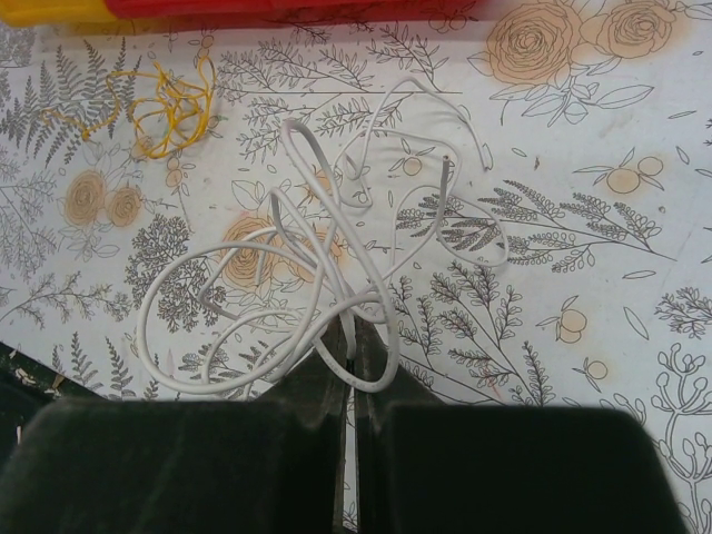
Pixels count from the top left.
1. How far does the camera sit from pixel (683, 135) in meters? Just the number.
0.169
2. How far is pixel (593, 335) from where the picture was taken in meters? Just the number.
0.170
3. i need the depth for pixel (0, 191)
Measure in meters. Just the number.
0.336
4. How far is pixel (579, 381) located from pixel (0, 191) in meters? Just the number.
0.414
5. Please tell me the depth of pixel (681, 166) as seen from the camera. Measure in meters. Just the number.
0.168
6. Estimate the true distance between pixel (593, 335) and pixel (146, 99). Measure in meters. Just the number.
0.298
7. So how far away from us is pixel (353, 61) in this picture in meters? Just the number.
0.233
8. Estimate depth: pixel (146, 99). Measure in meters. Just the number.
0.290
